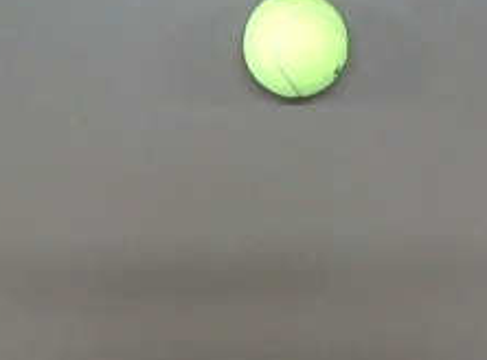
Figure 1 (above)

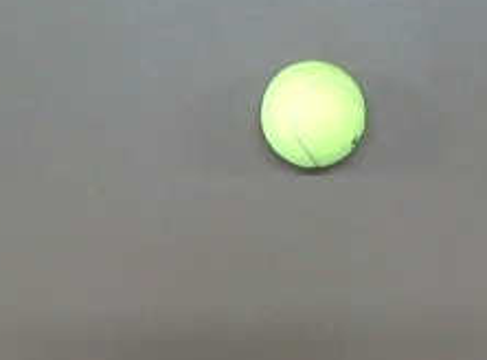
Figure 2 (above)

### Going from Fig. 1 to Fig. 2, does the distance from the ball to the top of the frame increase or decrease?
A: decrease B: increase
B

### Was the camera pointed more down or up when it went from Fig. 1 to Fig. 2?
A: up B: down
A

